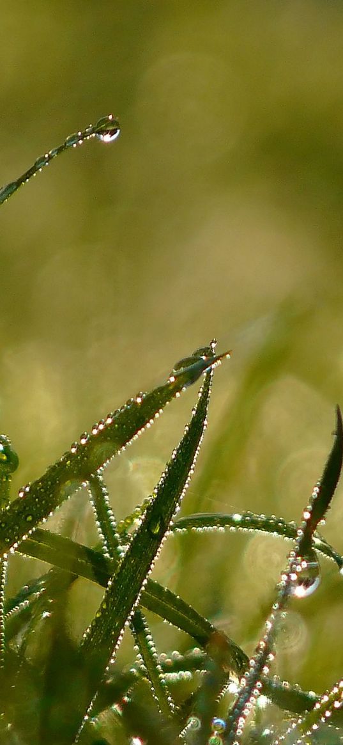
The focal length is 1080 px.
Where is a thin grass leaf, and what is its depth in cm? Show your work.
Pixel: (149, 593)
Endpoints: (34, 535), (245, 655)
Span in pixels = sqrt((245 - 34)^2 + (655 - 535)^2) = 243 px
Real span ≈ 1.6 cm
Distance = focal length * real span / span in pixels = 1080 * 1.6 / 243 = 7.1 cm
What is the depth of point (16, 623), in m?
0.07
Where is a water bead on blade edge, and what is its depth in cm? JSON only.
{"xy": [305, 576], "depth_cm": 7.2}
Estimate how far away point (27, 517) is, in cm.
6.6
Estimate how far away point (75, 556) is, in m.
0.07
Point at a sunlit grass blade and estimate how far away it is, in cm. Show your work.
Pixel: (145, 545)
Endpoints: (91, 697), (211, 373)
Span in pixels = sqrt((211 - 91)^2 + (697 - 373)^2) = 346 px
Real span ≈ 2.0 cm
Distance = focal length * real span / span in pixels = 1080 * 2.0 / 346 = 6.2 cm
